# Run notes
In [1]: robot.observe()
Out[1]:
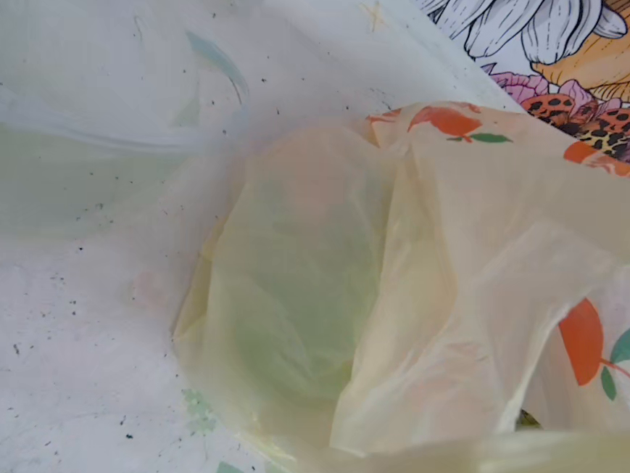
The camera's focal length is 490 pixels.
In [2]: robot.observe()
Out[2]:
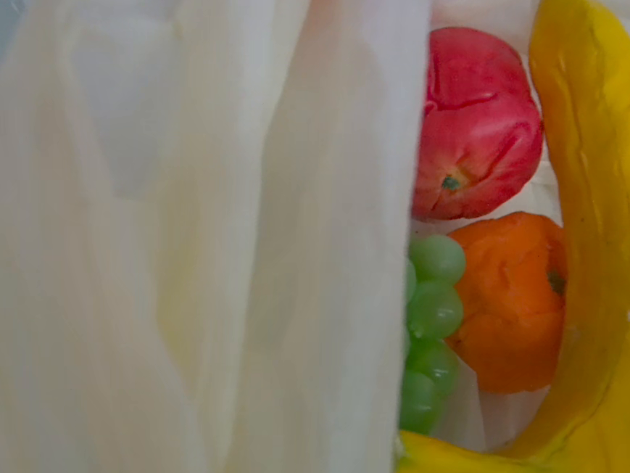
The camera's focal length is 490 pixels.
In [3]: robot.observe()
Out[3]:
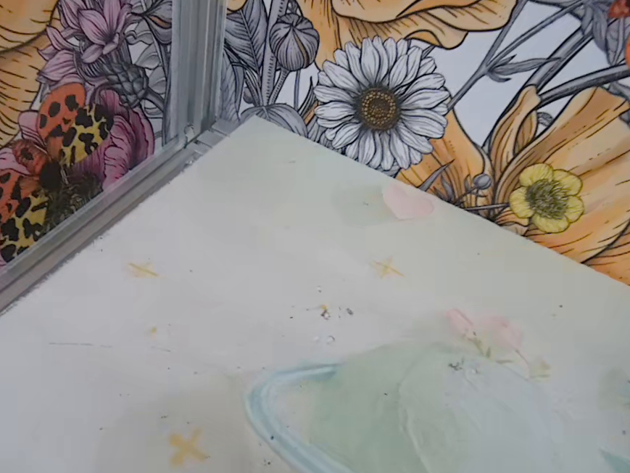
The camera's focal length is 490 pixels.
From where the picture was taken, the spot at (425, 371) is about 34.8cm away.
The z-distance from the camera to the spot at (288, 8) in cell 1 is 38.9cm.
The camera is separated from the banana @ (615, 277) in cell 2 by 16.2cm.
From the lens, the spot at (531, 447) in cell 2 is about 13.0cm away.
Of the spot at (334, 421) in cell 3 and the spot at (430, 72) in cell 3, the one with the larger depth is the spot at (430, 72) in cell 3.
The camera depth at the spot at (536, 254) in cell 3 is 47.5cm.
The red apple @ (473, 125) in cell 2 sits 19.1cm from the camera.
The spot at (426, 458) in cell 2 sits 11.1cm from the camera.
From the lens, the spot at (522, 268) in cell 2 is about 18.3cm away.
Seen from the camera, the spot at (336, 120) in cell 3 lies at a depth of 51.1cm.
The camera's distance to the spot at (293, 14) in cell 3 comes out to 47.5cm.
